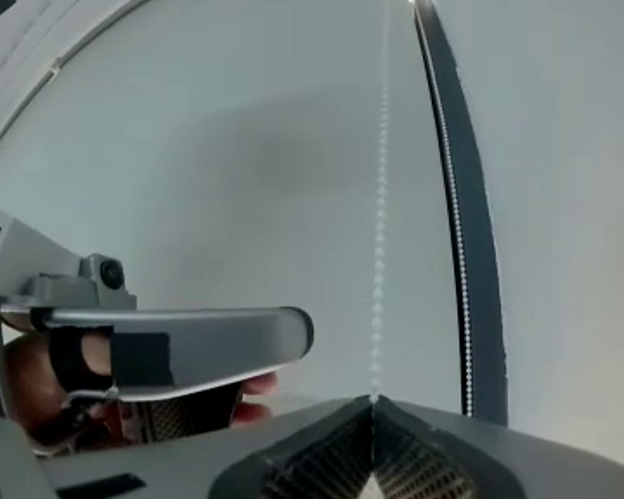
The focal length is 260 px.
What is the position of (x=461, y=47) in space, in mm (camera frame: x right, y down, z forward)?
(173, -264, 255)

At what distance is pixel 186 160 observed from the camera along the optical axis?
0.407 meters

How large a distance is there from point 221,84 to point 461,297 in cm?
51.2

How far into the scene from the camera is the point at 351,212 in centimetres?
28.8

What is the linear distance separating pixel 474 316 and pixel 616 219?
0.156m

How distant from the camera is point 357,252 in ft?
0.896

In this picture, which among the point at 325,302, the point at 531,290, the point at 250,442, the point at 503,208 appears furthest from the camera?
the point at 325,302

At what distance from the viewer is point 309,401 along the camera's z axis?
244mm

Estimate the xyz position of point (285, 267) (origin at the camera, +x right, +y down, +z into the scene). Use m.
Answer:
(-0.030, 0.020, 0.296)

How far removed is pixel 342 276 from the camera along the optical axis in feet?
0.891

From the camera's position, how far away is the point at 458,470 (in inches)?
1.84

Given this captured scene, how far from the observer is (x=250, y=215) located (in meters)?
0.332

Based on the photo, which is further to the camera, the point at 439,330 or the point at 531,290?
the point at 439,330

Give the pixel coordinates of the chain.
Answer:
(382, 215)

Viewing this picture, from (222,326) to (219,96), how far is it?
0.466 meters

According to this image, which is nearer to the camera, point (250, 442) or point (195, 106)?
point (250, 442)

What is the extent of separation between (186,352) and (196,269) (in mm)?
275

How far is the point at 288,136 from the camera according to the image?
0.350 meters
